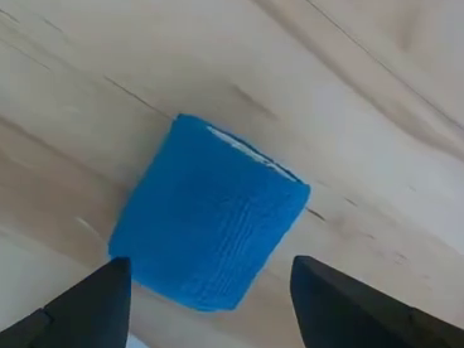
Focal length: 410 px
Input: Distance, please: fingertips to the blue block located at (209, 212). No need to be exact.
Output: 2 cm
